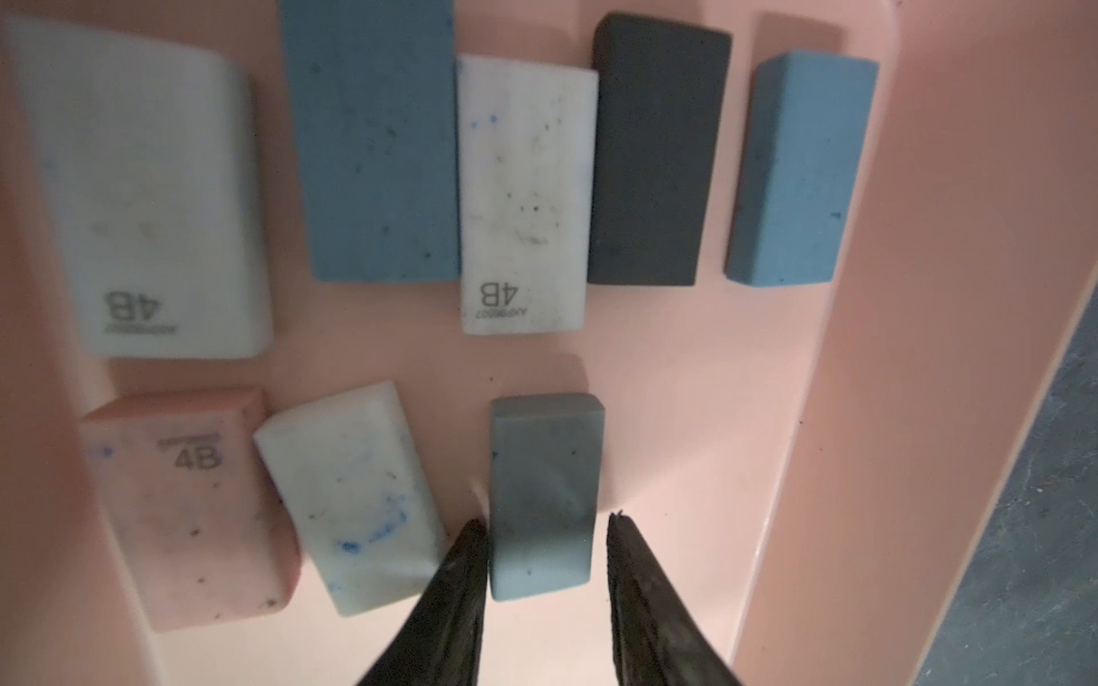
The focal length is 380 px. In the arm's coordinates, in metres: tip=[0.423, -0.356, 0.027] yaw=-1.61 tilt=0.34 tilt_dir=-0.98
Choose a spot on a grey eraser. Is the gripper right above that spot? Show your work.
Grey eraser: at (544, 469)
Where the gripper would land: (547, 545)
Error right in the image ≈ -0.003 m
Error up in the image ≈ 0.027 m
Image right, in the arm's axes = (cos(yaw), sin(yaw)) = (cos(-1.61), sin(-1.61)) = (-0.039, -0.999)
Image up, in the arm's axes = (-sin(yaw), cos(yaw)) = (0.999, -0.039)
Move = error right · image right + error up · image up = -0.003 · (-0.039, -0.999) + 0.027 · (0.999, -0.039) = (0.027, 0.002) m
New position = tip + move = (0.423, -0.356) + (0.027, 0.002) = (0.450, -0.354) m
Distance to move = √(0.027² + 0.002²) = 0.027 m
Lined up (within 0.02 m)? 0.027 ≥ 0.02, so no
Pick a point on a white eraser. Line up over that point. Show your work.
White eraser: at (351, 492)
Where the gripper would land: (547, 545)
Error right in the image ≈ -0.041 m
Error up in the image ≈ 0.025 m
Image right, in the arm's axes = (cos(yaw), sin(yaw)) = (cos(-1.61), sin(-1.61)) = (-0.039, -0.999)
Image up, in the arm's axes = (-sin(yaw), cos(yaw)) = (0.999, -0.039)
Move = error right · image right + error up · image up = -0.041 · (-0.039, -0.999) + 0.025 · (0.999, -0.039) = (0.027, 0.040) m
New position = tip + move = (0.423, -0.356) + (0.027, 0.040) = (0.450, -0.316) m
Distance to move = √(0.027² + 0.040²) = 0.048 m
Lined up before the move (within 0.02 m)? 0.048 ≥ 0.02, so no
